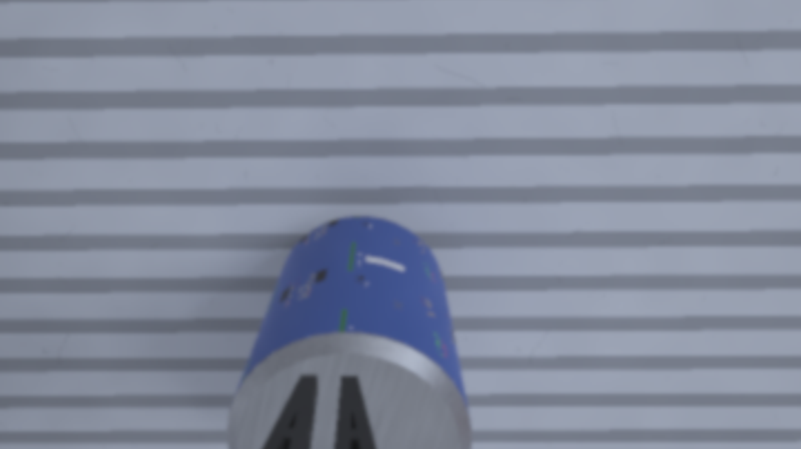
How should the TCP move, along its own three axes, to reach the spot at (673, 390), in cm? right 15.3 centimeters, down 9.6 centimeters and forward 13.0 centimeters
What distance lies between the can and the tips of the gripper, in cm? 3.2 centimeters
